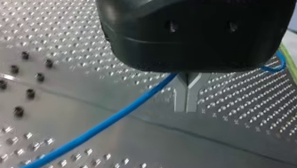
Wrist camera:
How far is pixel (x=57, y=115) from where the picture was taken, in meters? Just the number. 0.302
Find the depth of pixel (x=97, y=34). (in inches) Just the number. 18.0
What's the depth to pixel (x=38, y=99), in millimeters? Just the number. 311
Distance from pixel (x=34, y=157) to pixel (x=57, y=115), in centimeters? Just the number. 5.7
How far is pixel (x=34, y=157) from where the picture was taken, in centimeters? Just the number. 25.7
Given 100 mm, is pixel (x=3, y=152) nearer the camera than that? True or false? false
